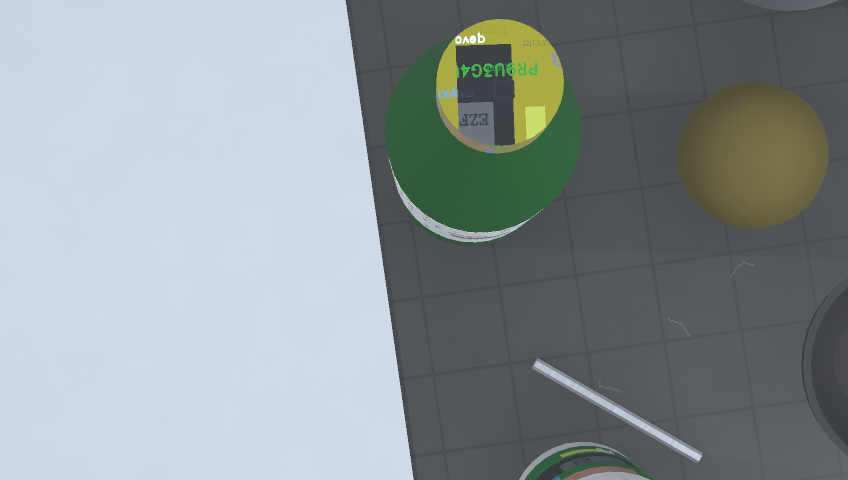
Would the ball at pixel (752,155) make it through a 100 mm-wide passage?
yes
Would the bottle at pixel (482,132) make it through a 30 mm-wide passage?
no
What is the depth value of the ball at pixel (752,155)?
490 mm
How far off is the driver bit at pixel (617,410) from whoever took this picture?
538 mm
